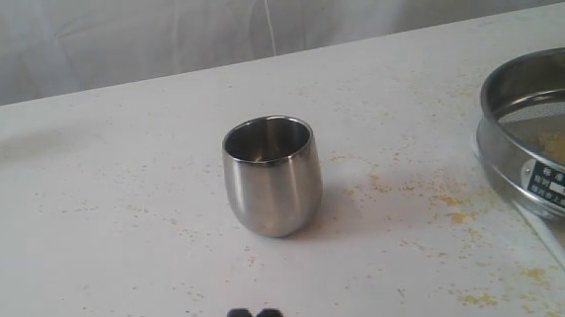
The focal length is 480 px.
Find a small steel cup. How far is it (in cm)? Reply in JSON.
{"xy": [272, 202], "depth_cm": 34.2}
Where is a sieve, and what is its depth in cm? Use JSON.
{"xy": [522, 125], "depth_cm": 43.5}
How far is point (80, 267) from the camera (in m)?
0.384
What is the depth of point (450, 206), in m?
0.373
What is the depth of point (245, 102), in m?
0.575
